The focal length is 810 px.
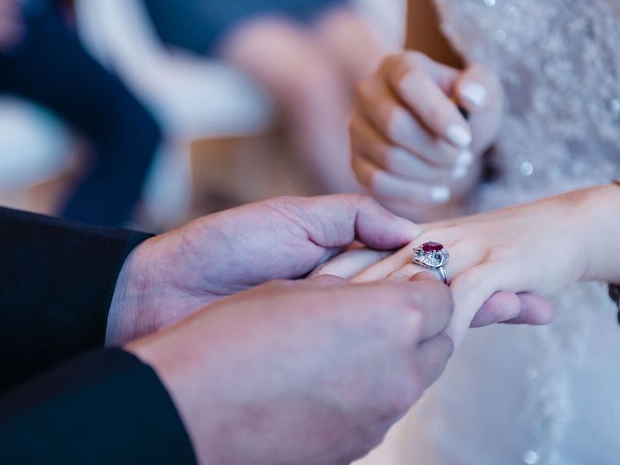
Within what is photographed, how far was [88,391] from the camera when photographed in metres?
0.51

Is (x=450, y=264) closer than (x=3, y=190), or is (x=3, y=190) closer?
(x=450, y=264)

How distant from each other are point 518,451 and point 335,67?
80.5 inches

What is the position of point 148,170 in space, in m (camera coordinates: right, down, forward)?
(-0.52, -0.20, 2.62)

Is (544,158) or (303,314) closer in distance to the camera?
(303,314)

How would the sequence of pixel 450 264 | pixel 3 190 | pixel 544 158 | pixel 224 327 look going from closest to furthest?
pixel 224 327 < pixel 450 264 < pixel 544 158 < pixel 3 190

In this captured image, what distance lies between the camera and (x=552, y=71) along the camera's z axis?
943mm

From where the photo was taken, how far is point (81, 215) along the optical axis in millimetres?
2504

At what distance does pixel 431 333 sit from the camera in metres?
0.61

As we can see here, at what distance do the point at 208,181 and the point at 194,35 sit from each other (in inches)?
28.2

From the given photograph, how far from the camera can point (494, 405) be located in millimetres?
1061

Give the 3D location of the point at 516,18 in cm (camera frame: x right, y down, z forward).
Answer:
(24, -25, 96)

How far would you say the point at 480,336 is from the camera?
1.08 meters

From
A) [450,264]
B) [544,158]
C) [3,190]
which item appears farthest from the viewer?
[3,190]

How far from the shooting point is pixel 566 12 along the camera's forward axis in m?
0.93

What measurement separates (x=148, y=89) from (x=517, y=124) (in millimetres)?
1903

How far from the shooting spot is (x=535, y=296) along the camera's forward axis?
778mm

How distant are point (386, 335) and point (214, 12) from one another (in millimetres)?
2342

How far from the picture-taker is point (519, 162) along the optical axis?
1.01m

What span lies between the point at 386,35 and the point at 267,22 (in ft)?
2.10

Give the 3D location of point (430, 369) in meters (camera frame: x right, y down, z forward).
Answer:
(0.09, 0.10, 0.61)

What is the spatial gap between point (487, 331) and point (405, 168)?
0.27 m

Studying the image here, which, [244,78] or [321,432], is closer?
[321,432]
